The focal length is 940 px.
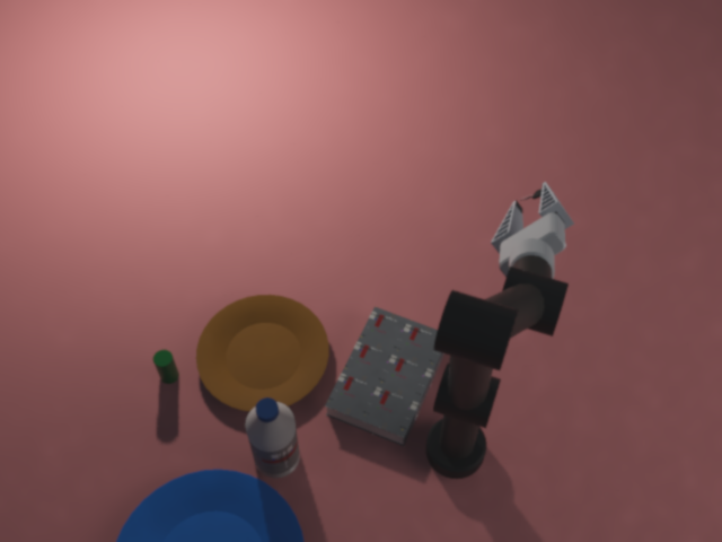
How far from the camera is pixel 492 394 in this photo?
117.7cm

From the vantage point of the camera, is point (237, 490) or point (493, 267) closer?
point (237, 490)

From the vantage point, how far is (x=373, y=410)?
1377 millimetres

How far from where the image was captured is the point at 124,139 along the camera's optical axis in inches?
66.90

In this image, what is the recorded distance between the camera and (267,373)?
144.2cm

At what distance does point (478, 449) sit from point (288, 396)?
0.294m

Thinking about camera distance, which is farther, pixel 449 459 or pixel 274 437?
pixel 449 459

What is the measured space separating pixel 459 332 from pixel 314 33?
1062 millimetres

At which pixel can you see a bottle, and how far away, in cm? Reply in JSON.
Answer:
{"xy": [273, 438], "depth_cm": 125.3}

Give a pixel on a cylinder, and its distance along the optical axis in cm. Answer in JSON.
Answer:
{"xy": [166, 366], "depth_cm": 139.1}

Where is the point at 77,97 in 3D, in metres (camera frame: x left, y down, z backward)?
(0.523, -0.319, -1.754)

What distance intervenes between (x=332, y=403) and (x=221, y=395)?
16.7cm

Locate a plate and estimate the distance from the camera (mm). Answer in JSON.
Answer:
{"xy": [262, 351], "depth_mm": 1462}

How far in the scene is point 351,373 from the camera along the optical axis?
141.0 centimetres

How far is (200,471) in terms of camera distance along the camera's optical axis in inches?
52.79

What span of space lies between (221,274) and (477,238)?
0.431 metres

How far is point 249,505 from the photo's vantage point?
4.346 feet

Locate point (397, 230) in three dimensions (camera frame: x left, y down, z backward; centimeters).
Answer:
(-6.2, -6.8, -159.0)

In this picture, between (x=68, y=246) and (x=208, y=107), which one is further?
(x=208, y=107)

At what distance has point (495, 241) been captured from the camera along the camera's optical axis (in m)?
1.283

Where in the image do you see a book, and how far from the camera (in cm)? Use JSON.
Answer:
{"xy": [386, 376], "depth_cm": 140.7}
